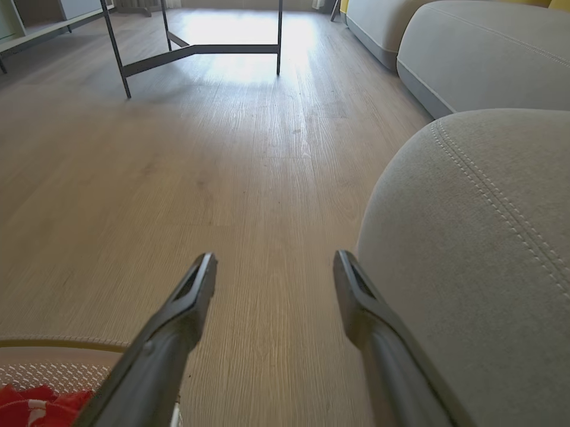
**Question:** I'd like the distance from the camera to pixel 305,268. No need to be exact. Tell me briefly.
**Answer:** The camera is 57cm from pixel 305,268.

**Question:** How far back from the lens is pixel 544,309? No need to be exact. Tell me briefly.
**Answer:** Approximately 16cm.

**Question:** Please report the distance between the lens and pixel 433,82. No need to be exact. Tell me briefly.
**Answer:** The camera is 100cm from pixel 433,82.

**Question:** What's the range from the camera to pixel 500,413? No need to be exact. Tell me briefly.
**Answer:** Around 17cm.

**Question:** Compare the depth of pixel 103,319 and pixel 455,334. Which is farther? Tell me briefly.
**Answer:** My answer is pixel 103,319.

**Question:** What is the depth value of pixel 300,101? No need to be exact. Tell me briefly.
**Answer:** About 118cm.

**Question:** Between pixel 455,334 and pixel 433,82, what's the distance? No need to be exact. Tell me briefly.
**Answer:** Close to 102cm.

